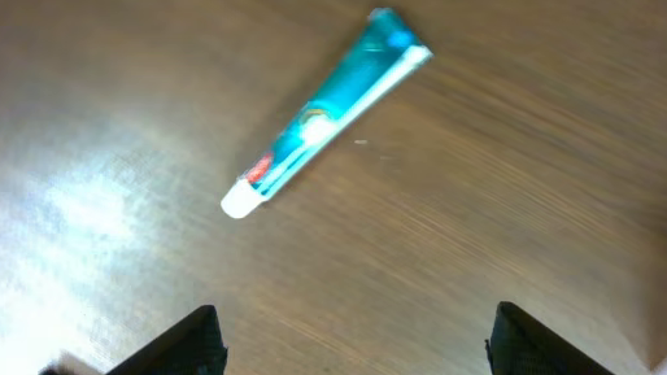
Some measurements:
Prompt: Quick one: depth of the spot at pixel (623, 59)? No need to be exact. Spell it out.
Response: two hundred seven millimetres

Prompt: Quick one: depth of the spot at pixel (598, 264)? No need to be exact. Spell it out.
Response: two hundred thirty-five millimetres

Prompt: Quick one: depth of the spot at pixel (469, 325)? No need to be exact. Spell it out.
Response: two hundred sixty-one millimetres

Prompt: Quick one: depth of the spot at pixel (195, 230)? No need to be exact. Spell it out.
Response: two hundred eighty-nine millimetres

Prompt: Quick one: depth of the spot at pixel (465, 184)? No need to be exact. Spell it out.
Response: two hundred forty-one millimetres

